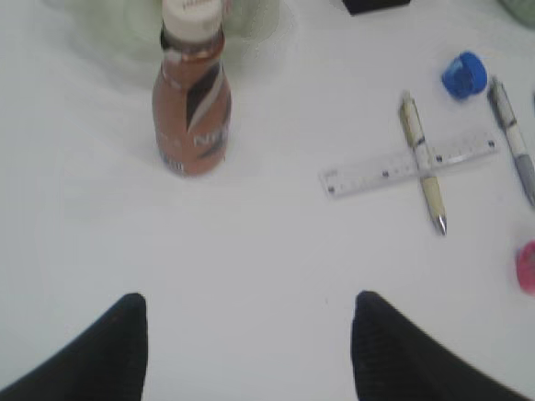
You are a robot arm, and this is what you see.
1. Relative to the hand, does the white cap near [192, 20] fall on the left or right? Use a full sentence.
Compared with the jaws, the white cap near [192, 20] is off to the left.
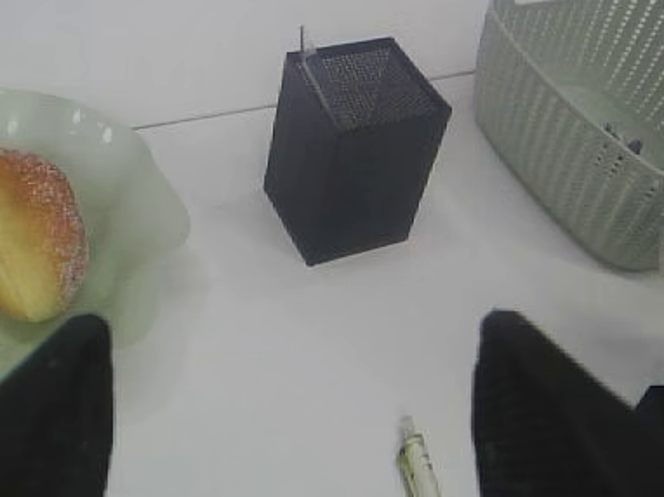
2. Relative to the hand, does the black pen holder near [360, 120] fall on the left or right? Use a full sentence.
Compared with the jaws, the black pen holder near [360, 120] is off to the right.
